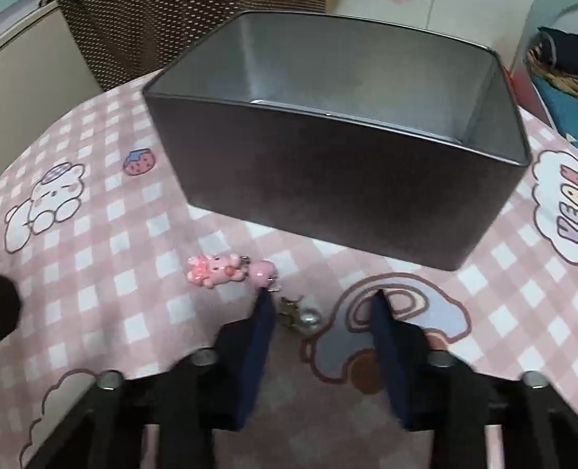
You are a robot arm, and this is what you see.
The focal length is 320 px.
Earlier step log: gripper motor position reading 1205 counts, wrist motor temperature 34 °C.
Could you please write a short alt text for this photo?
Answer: Dark gripper fingers reach towards a pair of small earrings, one with pink beads, lying in front of a grey open-topped box.
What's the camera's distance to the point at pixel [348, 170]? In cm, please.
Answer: 10.3 centimeters
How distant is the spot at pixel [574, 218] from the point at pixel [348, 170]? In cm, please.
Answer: 15.5 centimeters
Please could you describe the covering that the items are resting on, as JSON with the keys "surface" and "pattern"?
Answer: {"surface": "cloth-like covering", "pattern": "pale pink and white checks with cartoon-style figures"}
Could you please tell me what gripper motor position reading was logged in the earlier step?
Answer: The gripper motor position reading was 1205 counts.
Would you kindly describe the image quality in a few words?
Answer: Slightly soft and grainy, but clear enough.
